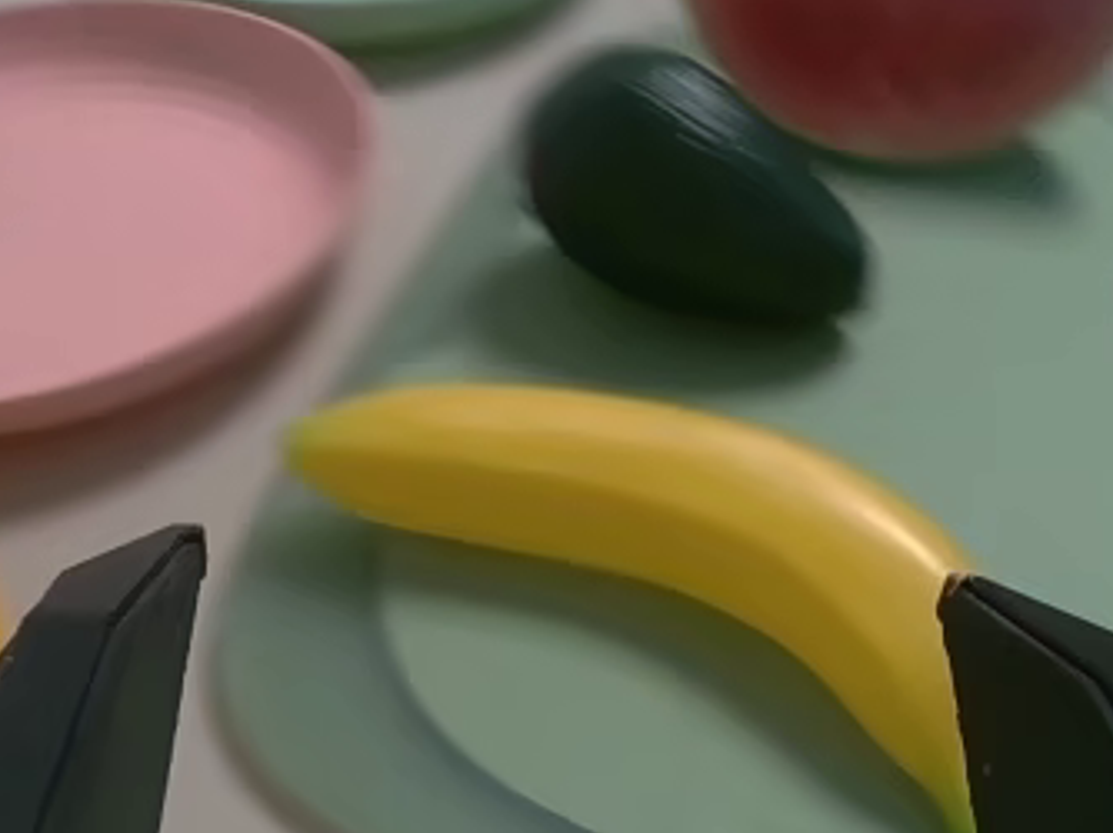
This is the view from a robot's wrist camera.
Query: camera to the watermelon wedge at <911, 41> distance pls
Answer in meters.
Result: 0.32 m.
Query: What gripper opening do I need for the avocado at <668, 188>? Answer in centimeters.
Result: 5 cm.
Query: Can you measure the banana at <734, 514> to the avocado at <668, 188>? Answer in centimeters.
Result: 9 cm.
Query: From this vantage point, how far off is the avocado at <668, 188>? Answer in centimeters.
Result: 29 cm.
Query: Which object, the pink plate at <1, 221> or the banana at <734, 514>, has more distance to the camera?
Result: The pink plate.
